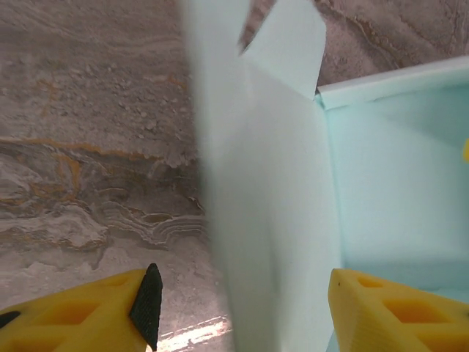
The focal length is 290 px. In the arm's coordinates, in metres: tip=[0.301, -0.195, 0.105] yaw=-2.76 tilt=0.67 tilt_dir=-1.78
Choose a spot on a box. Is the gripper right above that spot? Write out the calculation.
Box: at (346, 175)
Spot straight below the gripper: (181, 246)
Gap right in the picture ≈ 0.129 m
Gap up in the picture ≈ 0.048 m
Picture right, in the arm's axes = (cos(yaw), sin(yaw)) = (cos(-2.76), sin(-2.76)) = (-0.928, -0.372)
Picture up, in the arm's axes = (-sin(yaw), cos(yaw)) = (0.372, -0.928)
Move = gap right × picture right + gap up × picture up = 0.129 × (-0.928, -0.372) + 0.048 × (0.372, -0.928) = (-0.102, -0.093) m
Goal = tip + move = (0.301, -0.195) + (-0.102, -0.093) = (0.199, -0.288) m
Distance to move = √((-0.102)² + (-0.093)²) = 0.138 m
Lined up (within 0.02 m)? 0.138 ≥ 0.02, so no
